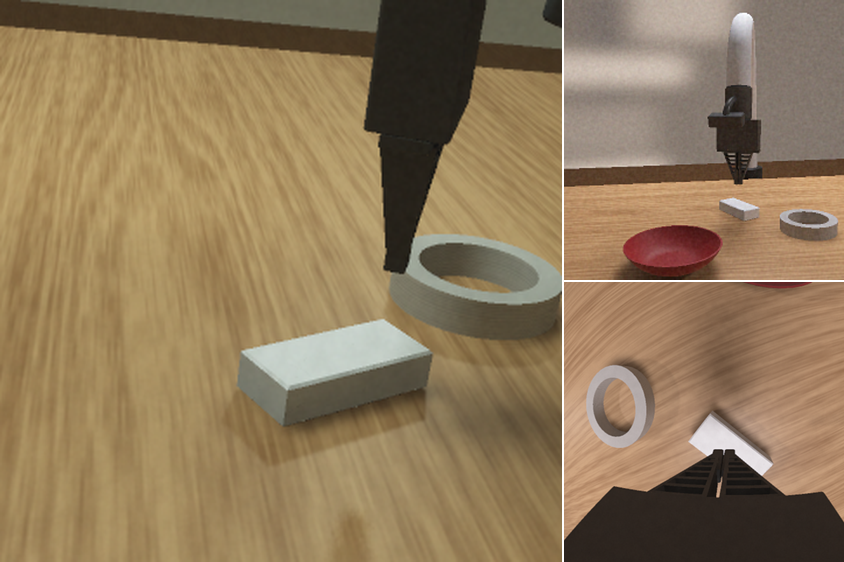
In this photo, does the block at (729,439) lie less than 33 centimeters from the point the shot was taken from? yes
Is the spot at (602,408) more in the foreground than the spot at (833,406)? no
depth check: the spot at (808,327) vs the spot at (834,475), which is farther The spot at (834,475) is the farther one.
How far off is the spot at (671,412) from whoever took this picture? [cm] I'd say 21.4 centimeters.
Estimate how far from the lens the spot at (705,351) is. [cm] Looks like 19.0 centimeters.
